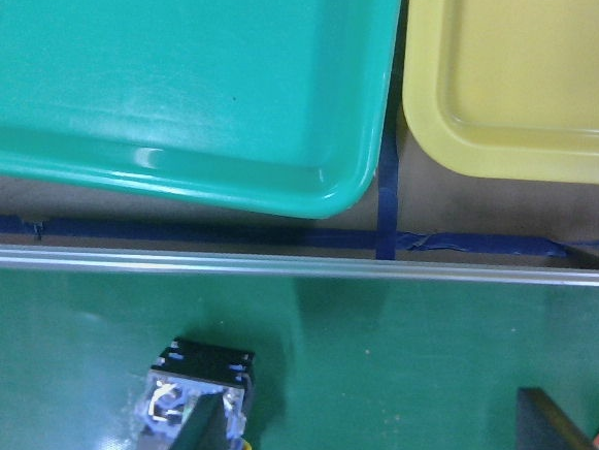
**How far away does the yellow tray @ column 532, row 78 sit from the point where this was shot? I need it in centimeters. Number only.**
23.0

**Measure the sideways offset of the yellow tray @ column 532, row 78 from the jaws. I need it in centimeters. Number only. Use signs: + is right.**
8.4

**vertical gripper-frame offset to the yellow tray @ column 532, row 78? I need it in centimeters. Number only. Use signs: + is down.**
-12.1

